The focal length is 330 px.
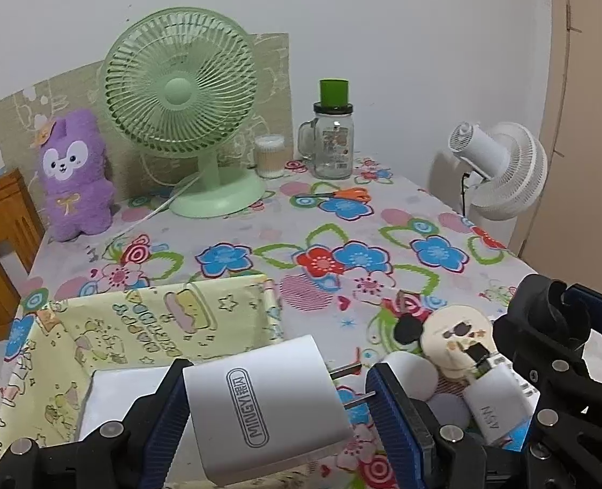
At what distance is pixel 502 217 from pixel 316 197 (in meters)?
0.548

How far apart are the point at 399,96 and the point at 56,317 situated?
2.672 ft

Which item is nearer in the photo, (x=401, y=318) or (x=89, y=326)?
(x=89, y=326)

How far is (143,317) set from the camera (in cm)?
23.0

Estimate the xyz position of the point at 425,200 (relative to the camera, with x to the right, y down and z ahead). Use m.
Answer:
(0.221, -0.082, 0.554)

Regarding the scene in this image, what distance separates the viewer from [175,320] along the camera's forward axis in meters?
0.237

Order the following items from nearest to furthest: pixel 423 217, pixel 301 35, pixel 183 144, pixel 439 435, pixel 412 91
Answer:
1. pixel 439 435
2. pixel 183 144
3. pixel 423 217
4. pixel 301 35
5. pixel 412 91

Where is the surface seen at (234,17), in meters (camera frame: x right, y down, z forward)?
(-0.113, -0.429, 0.503)

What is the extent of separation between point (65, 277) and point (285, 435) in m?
0.459

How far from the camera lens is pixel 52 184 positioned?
42.8cm

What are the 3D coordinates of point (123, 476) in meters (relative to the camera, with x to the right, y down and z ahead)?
(-0.040, 0.052, 0.053)

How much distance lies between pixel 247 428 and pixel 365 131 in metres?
0.770

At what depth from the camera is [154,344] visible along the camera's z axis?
243 millimetres

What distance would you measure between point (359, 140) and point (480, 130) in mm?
315

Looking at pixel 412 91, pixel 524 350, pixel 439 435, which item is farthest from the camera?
pixel 412 91

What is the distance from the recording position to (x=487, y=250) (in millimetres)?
431

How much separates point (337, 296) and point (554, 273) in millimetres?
1280

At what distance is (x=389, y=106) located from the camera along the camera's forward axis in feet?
2.448

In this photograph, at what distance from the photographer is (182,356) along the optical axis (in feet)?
0.834

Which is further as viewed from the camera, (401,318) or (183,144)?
(183,144)

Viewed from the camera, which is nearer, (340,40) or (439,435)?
(439,435)

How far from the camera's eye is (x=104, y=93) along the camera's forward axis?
34.6cm

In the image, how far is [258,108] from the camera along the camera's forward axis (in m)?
0.626
